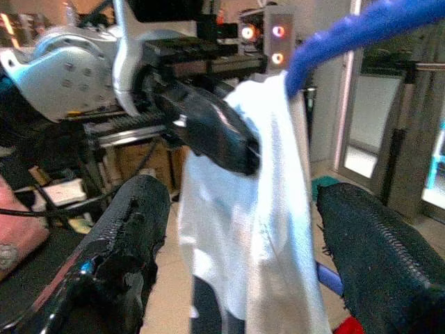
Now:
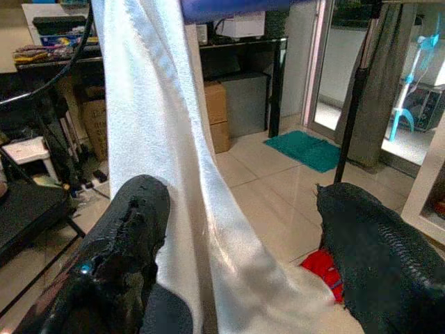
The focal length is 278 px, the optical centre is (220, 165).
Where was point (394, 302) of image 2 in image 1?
on the gripper
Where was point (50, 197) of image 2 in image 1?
hidden
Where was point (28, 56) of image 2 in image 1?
[77, 110]
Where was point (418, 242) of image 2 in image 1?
on the gripper
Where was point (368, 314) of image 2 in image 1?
on the gripper
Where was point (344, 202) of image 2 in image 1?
on the gripper
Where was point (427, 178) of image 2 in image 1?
out of view
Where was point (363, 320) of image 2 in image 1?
on the gripper
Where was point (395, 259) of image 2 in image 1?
on the gripper
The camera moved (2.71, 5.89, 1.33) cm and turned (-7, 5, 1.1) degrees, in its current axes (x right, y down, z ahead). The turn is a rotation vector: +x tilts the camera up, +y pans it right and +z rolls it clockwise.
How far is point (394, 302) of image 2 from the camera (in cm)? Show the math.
Match in image 1: it moves with the camera, so can't triangulate
Depth by eye ≈ 6.0 cm
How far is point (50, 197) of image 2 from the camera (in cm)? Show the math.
Match in image 1: hidden, so can't triangulate
Depth by eye ≈ 92.3 cm
